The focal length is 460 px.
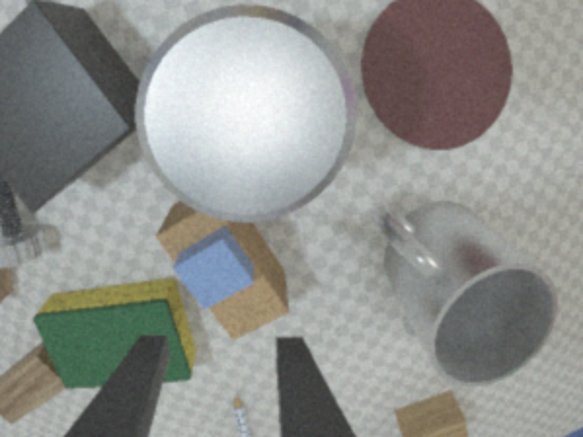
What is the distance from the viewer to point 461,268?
20.1 cm

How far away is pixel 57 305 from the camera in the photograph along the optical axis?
25.8 cm

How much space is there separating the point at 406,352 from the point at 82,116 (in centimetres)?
25.8

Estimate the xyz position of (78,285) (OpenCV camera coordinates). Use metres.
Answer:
(-0.139, 0.045, 0.276)

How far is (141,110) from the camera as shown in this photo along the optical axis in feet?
0.411

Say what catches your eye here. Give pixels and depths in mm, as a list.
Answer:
- bolt (12, 235): 236 mm
- block (215, 268): 204 mm
- can (246, 114): 127 mm
- mug (486, 313): 259 mm
- box (252, 299): 230 mm
- sponge (112, 326): 251 mm

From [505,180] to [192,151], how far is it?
8.57 inches

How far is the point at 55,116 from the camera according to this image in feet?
0.582

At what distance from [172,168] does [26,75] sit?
0.102 metres

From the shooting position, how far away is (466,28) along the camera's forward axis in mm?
232

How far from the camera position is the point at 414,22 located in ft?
0.753

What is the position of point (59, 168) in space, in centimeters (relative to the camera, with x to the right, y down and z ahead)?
(-10.4, -2.2, 18.6)

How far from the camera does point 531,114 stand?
256 mm

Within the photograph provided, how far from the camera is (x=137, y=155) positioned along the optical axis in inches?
9.82
